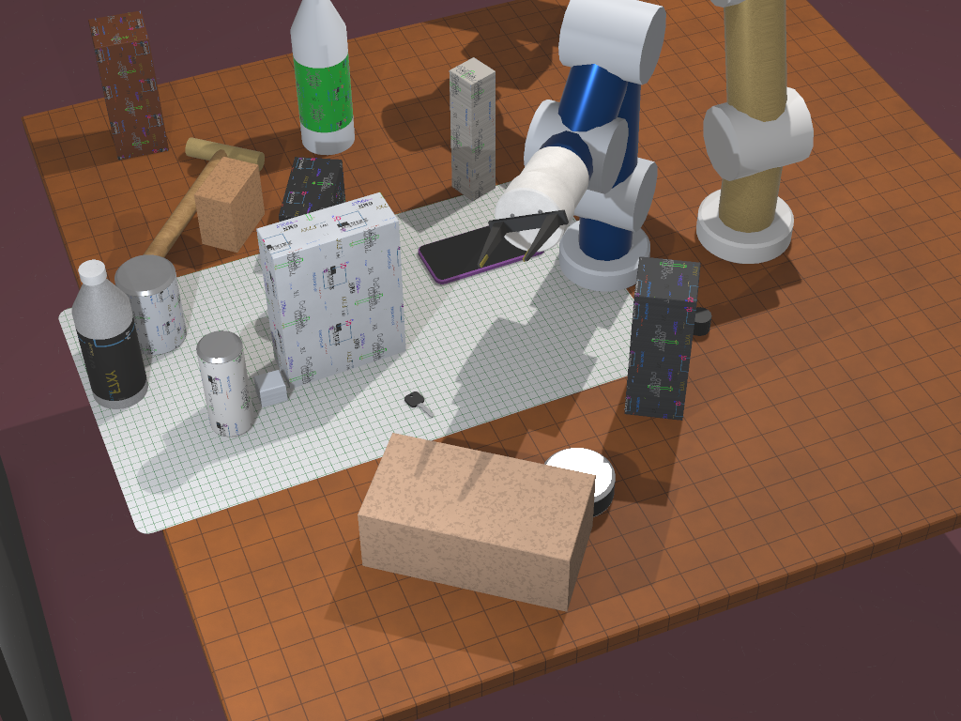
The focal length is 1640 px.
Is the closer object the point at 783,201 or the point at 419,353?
the point at 419,353

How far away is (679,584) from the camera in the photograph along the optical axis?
71.13 inches

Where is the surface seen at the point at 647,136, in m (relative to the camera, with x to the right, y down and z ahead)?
(0.240, -0.322, 2.359)

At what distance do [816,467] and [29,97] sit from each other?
234.7 centimetres

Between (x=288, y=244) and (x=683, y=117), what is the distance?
0.760 m

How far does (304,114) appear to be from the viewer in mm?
2296

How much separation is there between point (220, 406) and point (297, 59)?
1.850 feet

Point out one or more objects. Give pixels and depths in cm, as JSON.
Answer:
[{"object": "phone", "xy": [465, 254], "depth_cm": 217.2}, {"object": "box", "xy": [129, 84], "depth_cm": 224.7}]

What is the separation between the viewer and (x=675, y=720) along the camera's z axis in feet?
8.332

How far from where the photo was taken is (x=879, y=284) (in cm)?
213.9

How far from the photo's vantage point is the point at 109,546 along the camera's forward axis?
2.783 m

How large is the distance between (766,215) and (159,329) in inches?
31.31

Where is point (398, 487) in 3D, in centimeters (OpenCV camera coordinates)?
(-8.9, 13.9, 178.6)

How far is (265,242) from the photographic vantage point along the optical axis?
1.879m

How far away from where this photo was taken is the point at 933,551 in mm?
2764

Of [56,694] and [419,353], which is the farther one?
[56,694]

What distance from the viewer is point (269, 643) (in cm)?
175.6
